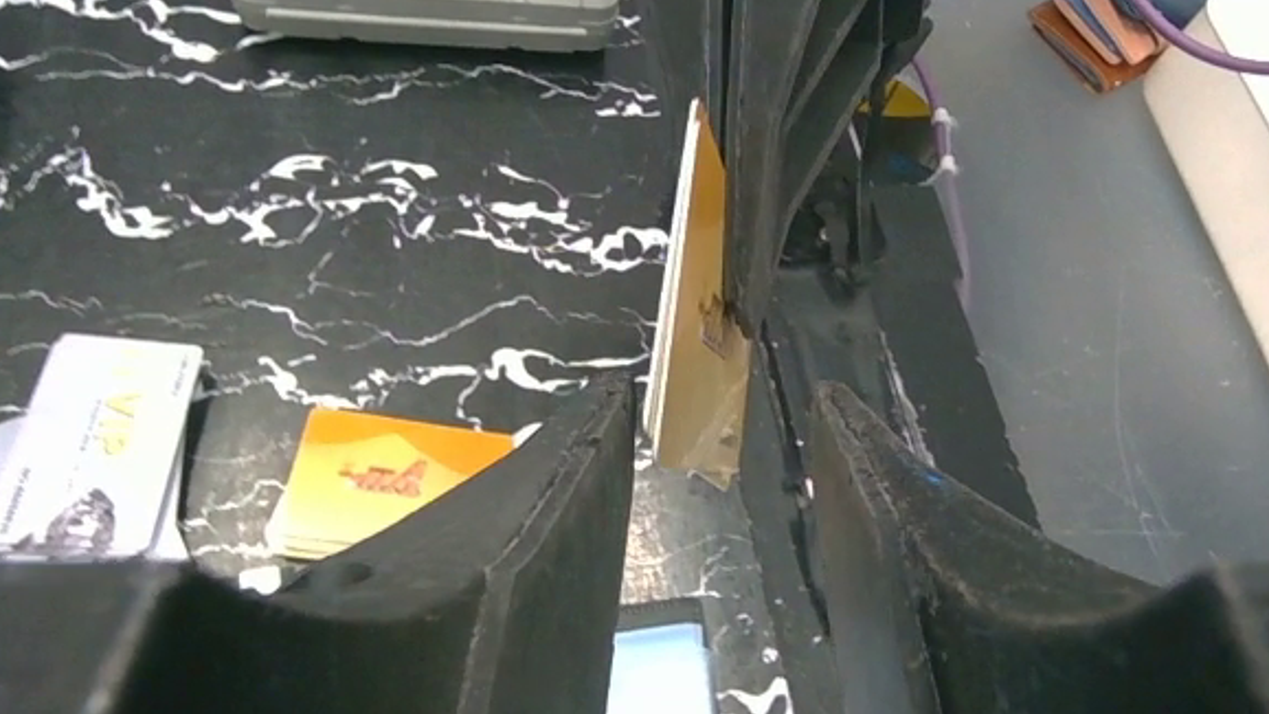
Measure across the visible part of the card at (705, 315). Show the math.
Real span: about 5.5 cm
Opposite edges: (687, 469), (724, 168)
Apparent span = sqrt((724 - 687)^2 + (469 - 168)^2) = 303 px
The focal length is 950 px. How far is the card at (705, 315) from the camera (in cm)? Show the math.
Distance = focal length * real span / apparent span = 950 * 5.5 / 303 = 17.2 cm
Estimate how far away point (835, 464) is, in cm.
10.9
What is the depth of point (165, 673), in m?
0.033
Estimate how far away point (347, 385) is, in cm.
42.6
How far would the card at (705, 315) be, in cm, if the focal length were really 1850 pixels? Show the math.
Distance = focal length * real span / apparent span = 1850 * 5.5 / 303 = 33.6 cm
